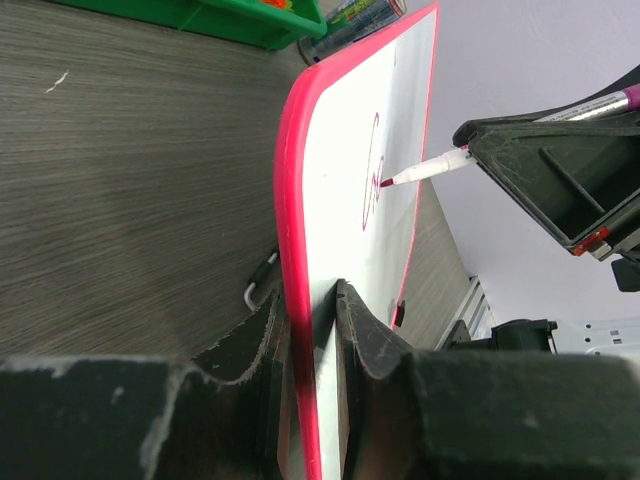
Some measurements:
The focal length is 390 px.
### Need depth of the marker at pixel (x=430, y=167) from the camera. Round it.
0.20 metres

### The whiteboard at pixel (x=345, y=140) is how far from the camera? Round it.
0.13 metres

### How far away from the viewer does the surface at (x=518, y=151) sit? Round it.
0.19 metres

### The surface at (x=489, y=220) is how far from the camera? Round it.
0.80 metres

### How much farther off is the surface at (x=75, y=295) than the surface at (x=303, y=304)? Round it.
0.11 metres

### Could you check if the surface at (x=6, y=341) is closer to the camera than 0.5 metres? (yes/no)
yes

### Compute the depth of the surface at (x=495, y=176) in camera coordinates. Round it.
0.20 metres

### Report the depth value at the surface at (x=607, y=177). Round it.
0.20 metres

